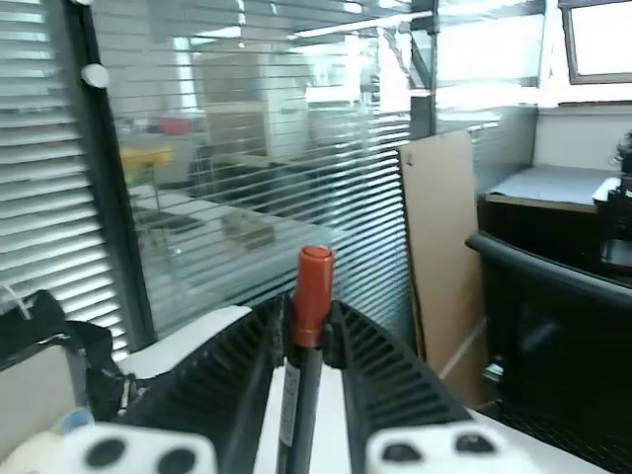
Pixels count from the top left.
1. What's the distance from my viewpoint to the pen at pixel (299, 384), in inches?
5.2 inches
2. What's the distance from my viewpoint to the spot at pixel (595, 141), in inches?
68.1 inches
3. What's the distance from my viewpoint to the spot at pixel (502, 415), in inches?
28.7 inches
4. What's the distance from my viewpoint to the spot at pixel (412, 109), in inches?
47.4 inches
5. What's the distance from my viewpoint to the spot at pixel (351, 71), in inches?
39.8 inches
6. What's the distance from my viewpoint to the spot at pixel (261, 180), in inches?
34.8 inches
